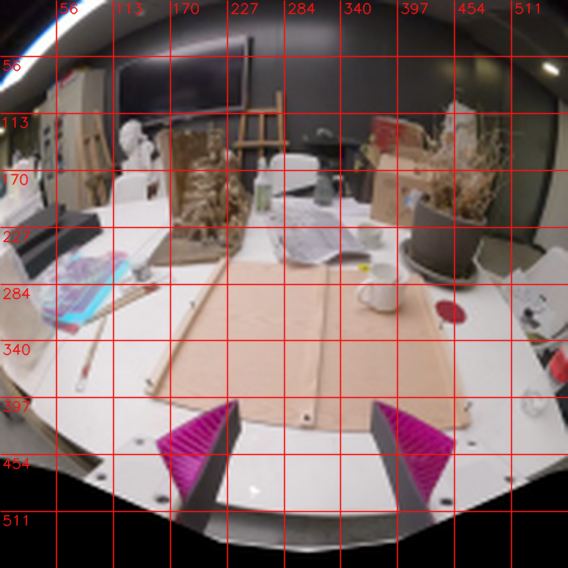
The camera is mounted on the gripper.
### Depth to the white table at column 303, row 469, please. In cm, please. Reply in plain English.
32.2 cm.

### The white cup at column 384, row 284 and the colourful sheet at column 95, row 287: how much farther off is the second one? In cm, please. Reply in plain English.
Roughly 14.2 cm farther from the camera.

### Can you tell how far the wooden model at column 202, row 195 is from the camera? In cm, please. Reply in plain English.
Roughly 78.9 cm from the viewpoint.

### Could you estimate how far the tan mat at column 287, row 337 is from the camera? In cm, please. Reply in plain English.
Roughly 53.4 cm from the viewpoint.

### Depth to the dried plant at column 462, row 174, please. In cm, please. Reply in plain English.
Depth: 62.6 cm.

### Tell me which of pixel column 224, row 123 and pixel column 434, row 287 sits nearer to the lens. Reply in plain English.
It looks like pixel column 434, row 287 is nearer.

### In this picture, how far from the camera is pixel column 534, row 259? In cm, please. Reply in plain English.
The camera is 252.3 cm from pixel column 534, row 259.

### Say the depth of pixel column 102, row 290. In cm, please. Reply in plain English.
It's 66.2 cm away.

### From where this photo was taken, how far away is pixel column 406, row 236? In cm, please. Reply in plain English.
Roughly 93.8 cm from the viewpoint.

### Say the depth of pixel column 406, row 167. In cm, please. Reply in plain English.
Its depth is about 90.9 cm.

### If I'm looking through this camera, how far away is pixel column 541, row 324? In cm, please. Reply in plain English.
Roughly 86.5 cm.

